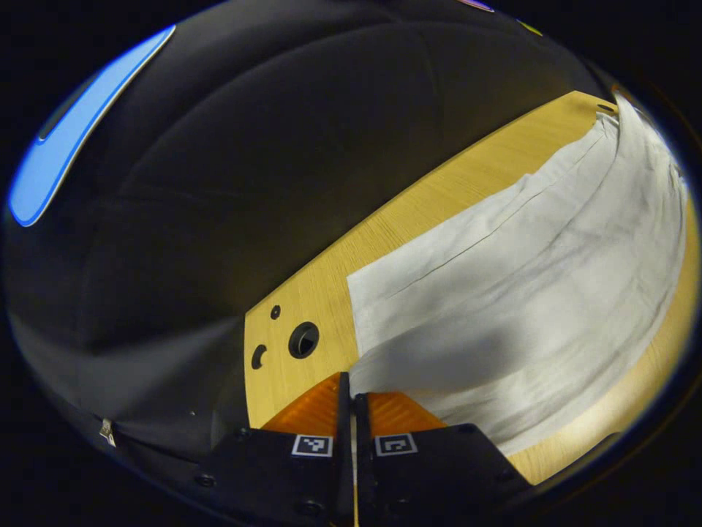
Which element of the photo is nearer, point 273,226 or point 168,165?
point 168,165

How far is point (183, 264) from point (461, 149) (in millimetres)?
388

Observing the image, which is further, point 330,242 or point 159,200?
point 330,242

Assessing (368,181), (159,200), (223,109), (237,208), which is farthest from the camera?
(368,181)

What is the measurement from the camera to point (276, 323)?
0.310 metres

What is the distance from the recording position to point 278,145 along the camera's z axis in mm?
170

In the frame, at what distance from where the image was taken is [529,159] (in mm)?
201

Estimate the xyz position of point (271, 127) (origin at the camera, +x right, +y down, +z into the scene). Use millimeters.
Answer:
(-65, -127, 154)

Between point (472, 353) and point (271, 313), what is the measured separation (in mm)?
277

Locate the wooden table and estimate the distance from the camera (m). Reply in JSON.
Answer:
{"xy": [314, 293], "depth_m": 0.296}

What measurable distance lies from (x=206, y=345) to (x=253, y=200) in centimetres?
29.9

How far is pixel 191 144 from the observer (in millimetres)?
132

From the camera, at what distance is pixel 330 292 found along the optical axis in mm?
279

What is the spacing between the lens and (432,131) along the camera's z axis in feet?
0.710

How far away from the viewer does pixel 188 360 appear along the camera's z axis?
298 mm

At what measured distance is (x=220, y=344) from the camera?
0.339 m

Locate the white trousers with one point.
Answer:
[526, 293]

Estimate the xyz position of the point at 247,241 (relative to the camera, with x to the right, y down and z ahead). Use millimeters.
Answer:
(-115, -28, 242)

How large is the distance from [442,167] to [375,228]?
5.37 inches
